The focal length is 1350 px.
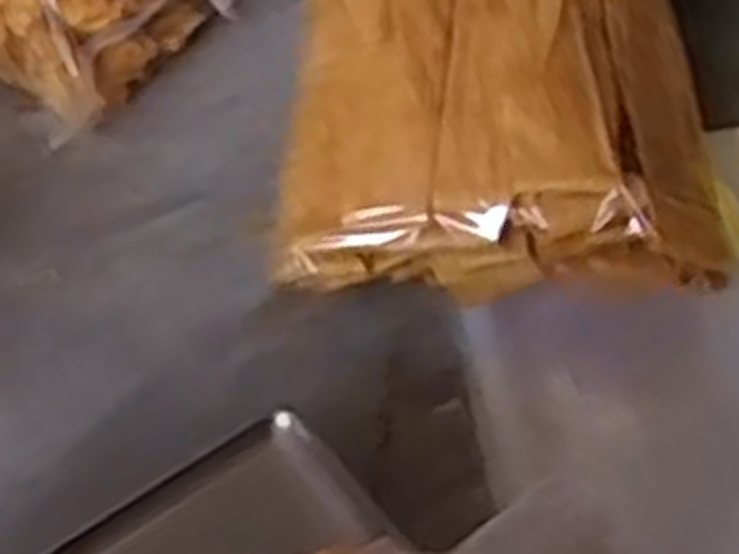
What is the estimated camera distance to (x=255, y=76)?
1168mm

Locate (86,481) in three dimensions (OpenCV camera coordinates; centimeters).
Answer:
(-19.7, 14.3, 97.1)

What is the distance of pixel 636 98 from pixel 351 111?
0.219 m

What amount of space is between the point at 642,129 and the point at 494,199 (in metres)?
0.139

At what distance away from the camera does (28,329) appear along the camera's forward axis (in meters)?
1.054

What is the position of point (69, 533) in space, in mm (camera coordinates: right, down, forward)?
(-208, 179, 967)

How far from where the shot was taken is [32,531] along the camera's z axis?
96.0 centimetres

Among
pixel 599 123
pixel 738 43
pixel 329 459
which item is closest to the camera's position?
pixel 329 459

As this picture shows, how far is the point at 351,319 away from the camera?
3.170 ft

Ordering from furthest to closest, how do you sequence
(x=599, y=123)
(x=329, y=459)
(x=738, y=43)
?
(x=738, y=43) → (x=599, y=123) → (x=329, y=459)

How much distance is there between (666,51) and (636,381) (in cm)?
26.2

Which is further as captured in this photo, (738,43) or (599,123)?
(738,43)

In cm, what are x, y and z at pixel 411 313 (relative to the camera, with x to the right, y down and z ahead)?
(3.1, 2.6, 96.3)

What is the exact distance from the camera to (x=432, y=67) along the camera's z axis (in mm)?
1008

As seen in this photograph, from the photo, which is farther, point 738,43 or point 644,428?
point 738,43

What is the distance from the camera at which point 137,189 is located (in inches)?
44.78

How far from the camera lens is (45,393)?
100.6cm

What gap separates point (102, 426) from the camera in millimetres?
980

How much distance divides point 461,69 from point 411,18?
63 millimetres

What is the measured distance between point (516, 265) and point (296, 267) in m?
0.160

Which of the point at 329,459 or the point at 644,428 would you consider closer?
the point at 329,459

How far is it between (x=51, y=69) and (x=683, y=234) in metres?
0.543

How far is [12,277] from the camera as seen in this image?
3.622 feet
